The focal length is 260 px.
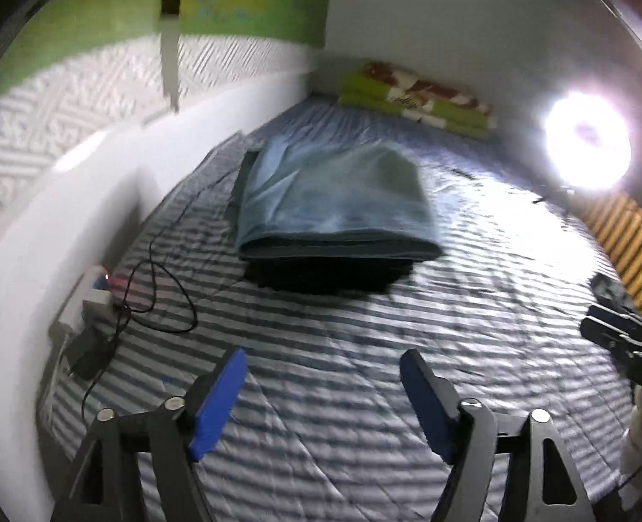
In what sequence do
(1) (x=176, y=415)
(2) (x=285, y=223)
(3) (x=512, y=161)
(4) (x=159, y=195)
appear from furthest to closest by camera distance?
1. (3) (x=512, y=161)
2. (4) (x=159, y=195)
3. (2) (x=285, y=223)
4. (1) (x=176, y=415)

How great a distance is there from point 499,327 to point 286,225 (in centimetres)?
37.4

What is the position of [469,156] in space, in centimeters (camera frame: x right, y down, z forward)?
(61.9, -45.4, 93.7)

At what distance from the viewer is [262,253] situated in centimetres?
21.1

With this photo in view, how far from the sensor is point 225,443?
22.6 centimetres

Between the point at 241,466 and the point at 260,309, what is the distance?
0.21 meters

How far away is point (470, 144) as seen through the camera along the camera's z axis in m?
1.10

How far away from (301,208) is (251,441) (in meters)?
0.24

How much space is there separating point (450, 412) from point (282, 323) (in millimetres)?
297

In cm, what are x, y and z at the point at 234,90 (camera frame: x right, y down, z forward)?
(-29.0, -58.3, 73.0)

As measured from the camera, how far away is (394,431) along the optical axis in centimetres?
25.2

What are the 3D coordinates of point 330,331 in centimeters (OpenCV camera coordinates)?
(1.3, 9.2, 34.4)

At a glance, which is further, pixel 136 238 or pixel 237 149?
pixel 237 149

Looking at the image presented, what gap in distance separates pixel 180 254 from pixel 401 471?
1.577 feet

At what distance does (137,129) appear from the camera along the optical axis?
41.2 cm

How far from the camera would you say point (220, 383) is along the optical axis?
8.7 cm

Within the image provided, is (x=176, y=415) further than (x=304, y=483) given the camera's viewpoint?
No

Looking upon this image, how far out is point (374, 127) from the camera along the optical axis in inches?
41.51

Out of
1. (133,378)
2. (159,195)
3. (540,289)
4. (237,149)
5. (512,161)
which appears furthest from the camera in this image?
(512,161)

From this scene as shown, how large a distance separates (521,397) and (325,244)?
35.4 cm

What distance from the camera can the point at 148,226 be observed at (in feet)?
1.61

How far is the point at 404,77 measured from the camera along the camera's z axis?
1.17 metres

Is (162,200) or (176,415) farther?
(162,200)
